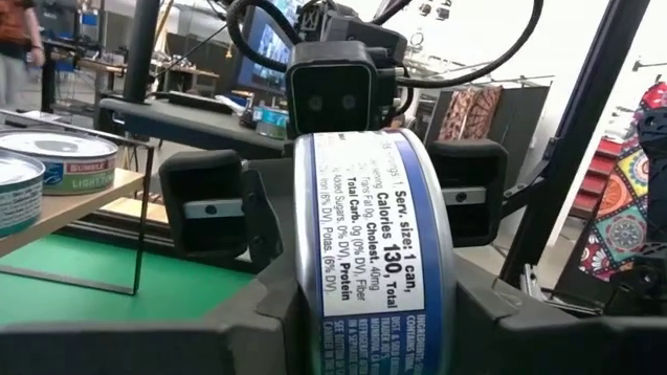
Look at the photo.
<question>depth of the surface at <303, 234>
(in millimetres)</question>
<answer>The depth is 78 mm.</answer>
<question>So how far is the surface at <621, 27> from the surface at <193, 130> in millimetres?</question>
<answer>Approximately 771 mm.</answer>
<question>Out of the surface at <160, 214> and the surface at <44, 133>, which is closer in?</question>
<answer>The surface at <44, 133> is closest.</answer>
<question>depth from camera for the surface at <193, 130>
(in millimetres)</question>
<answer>I'd estimate 776 mm.</answer>
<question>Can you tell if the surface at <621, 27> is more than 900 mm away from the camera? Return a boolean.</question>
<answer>False</answer>
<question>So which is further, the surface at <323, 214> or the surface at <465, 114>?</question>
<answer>The surface at <465, 114> is the more distant one.</answer>
